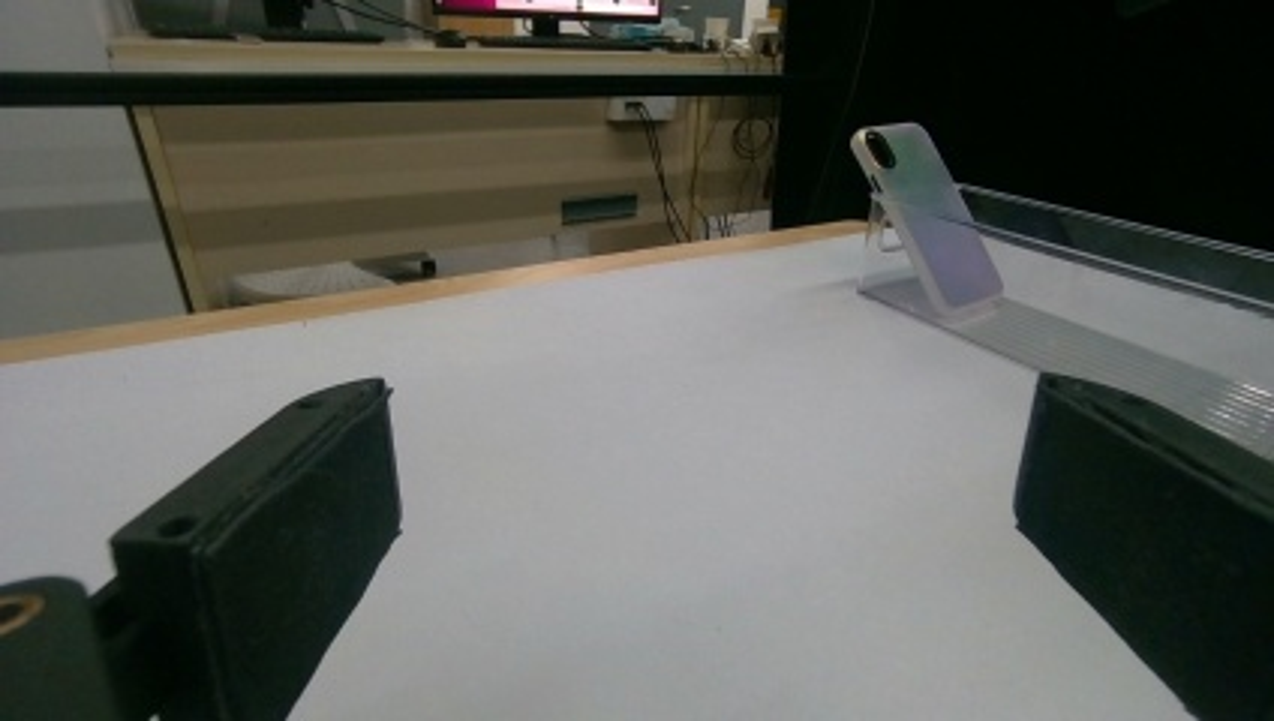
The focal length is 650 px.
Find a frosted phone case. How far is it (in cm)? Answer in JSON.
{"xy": [926, 208], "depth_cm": 44.7}
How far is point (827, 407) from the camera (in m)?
0.33
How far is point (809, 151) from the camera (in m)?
1.45
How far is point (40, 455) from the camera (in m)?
0.27
